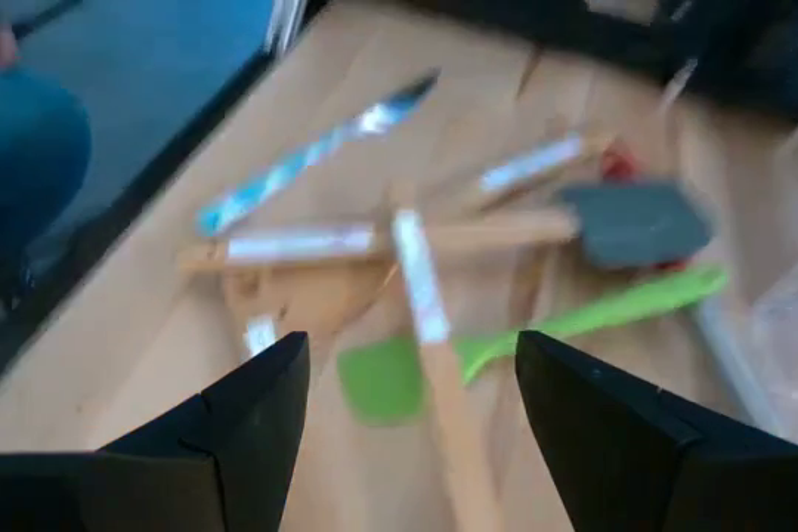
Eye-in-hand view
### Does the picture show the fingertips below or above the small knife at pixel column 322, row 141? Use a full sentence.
The fingertips appear below the small knife at pixel column 322, row 141 in the picture.

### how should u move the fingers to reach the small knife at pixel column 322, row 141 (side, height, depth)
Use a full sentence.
My fingers reach the small knife at pixel column 322, row 141 once I move 4.8 cm to the left, 2.1 cm up and 24.2 cm forward.

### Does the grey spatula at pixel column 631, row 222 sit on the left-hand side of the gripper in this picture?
no

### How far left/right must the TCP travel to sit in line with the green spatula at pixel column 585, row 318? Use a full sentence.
With respect to the gripper tips, the lateral displacement of the green spatula at pixel column 585, row 318 is 9.7 cm to the right.

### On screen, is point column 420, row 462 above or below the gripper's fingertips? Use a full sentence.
Point column 420, row 462 appears below the gripper's fingertips in the image.

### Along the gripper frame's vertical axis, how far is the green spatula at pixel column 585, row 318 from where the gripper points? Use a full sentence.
In gripper coordinates, the vertical correction needed to align with the green spatula at pixel column 585, row 318 is 5.5 cm down.

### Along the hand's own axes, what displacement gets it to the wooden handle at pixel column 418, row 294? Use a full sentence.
The fingertips will meet the wooden handle at pixel column 418, row 294 after a gripper-frame move of 1.0 cm to the right, 3.9 cm down and 11.8 cm forward.

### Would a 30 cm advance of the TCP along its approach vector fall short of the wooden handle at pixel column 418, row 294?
no

